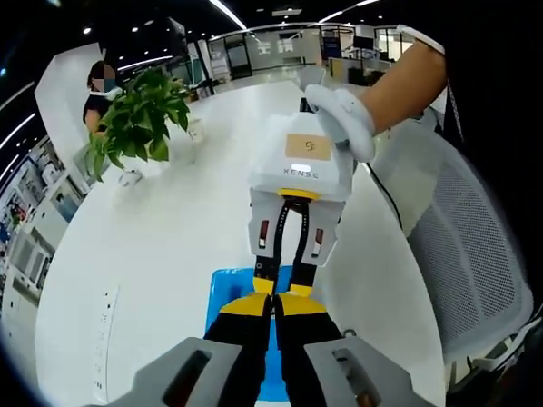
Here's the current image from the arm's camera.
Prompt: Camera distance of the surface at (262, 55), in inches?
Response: 178.5 inches

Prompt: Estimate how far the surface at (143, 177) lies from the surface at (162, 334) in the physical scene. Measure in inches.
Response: 22.1 inches

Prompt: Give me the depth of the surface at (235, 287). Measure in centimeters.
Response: 26.2 centimeters

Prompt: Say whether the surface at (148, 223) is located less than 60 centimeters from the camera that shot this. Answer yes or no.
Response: yes

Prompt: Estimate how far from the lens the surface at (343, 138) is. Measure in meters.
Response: 0.107 meters

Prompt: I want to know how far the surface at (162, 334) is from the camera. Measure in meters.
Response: 0.217 meters

